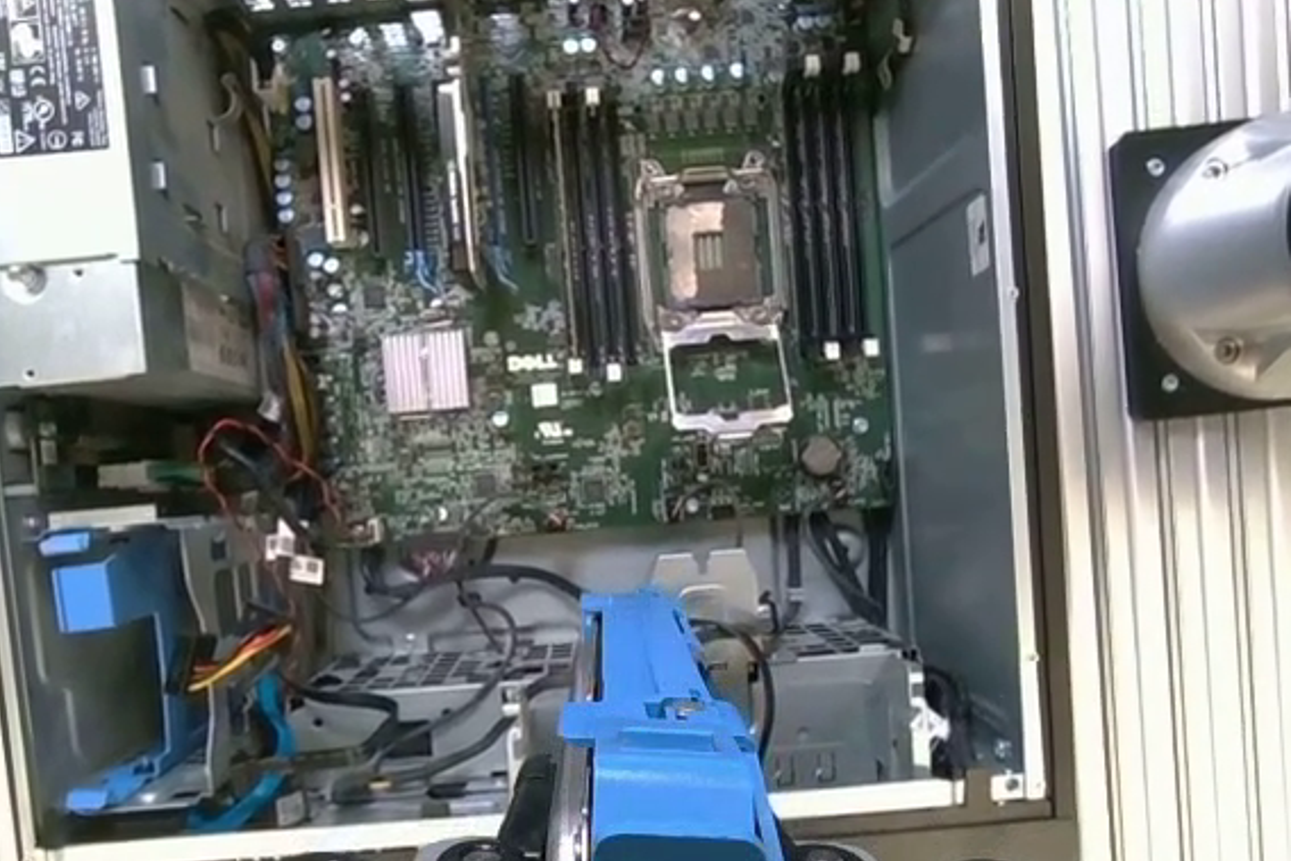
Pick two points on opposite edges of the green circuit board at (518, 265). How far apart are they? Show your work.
Real size ≈ 31.4 cm
Opposite edges: (295, 283), (875, 237)
Size in the image = sqrt((875 - 295)^2 + (283 - 237)^2) = 582 px
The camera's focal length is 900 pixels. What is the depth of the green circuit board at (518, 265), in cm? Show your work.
Distance from the camera = focal length * real size / size in the image = 900 * 31.4 / 582 = 48.6 cm
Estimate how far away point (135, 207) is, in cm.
34.4
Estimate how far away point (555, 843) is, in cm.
11.5
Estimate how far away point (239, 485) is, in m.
0.43
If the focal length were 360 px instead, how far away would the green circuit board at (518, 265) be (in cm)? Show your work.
Distance from the camera = focal length * real size / size in the image = 360 * 31.4 / 582 = 19.4 cm
